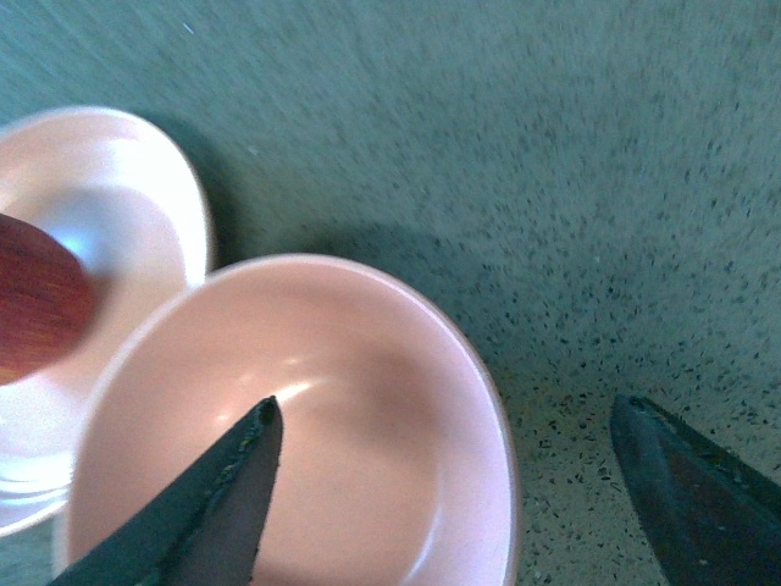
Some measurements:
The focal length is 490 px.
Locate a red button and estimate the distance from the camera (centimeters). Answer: There isn't a red button in this view.
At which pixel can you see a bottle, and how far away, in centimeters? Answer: There isn't a bottle in this view.
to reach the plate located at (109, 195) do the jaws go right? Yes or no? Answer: No
